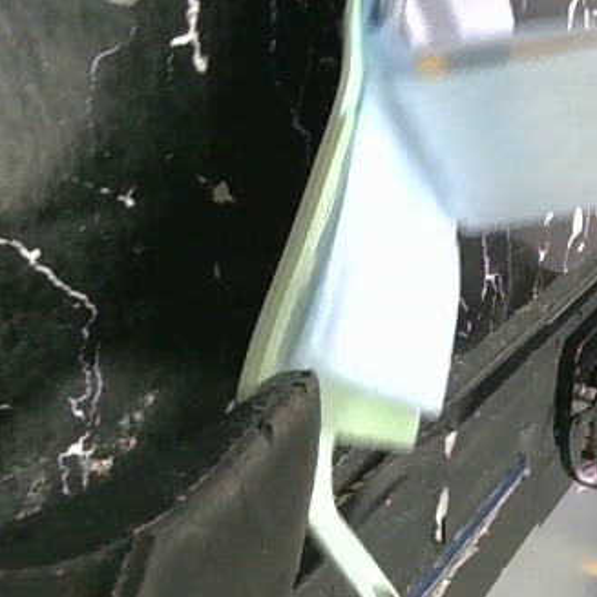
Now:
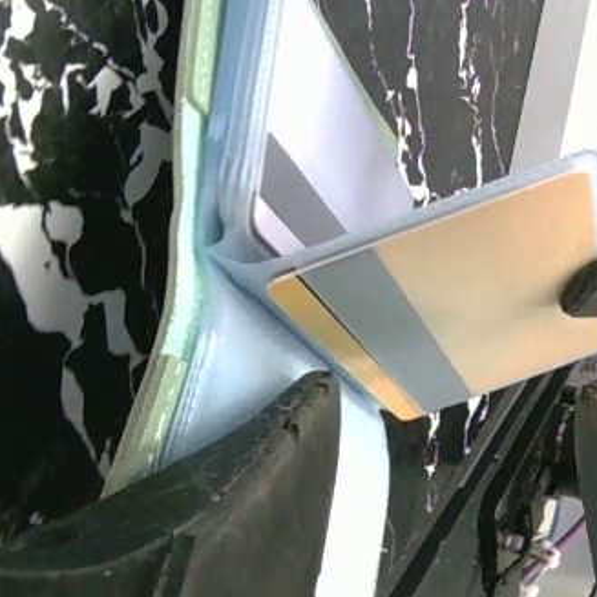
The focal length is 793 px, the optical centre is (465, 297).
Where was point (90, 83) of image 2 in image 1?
out of view
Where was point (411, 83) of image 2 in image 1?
out of view
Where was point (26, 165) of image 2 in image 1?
out of view
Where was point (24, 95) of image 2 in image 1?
out of view
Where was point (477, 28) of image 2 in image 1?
out of view
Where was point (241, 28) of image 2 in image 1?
out of view
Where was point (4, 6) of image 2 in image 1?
out of view
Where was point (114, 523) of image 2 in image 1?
on the gripper
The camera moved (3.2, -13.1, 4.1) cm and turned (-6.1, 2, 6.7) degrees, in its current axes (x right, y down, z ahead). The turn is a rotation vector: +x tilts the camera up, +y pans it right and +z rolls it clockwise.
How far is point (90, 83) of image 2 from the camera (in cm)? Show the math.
Match in image 1: out of view, so can't triangulate
Depth ≈ 13.8 cm
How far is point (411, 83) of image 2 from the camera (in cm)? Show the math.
Match in image 1: out of view, so can't triangulate
Depth ≈ 24.8 cm
